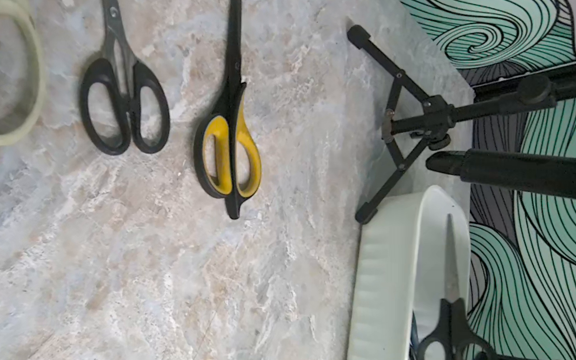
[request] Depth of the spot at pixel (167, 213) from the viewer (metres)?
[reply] Roughly 0.25 m from the viewpoint.
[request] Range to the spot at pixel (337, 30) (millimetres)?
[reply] 443 mm.
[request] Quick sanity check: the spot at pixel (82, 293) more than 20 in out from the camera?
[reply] No.
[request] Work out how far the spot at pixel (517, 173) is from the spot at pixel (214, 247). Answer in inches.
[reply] Looks like 12 in.
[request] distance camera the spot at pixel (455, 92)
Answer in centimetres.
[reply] Approximately 73 cm.
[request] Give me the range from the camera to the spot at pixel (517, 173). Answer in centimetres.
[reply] Somewhere near 42 cm.
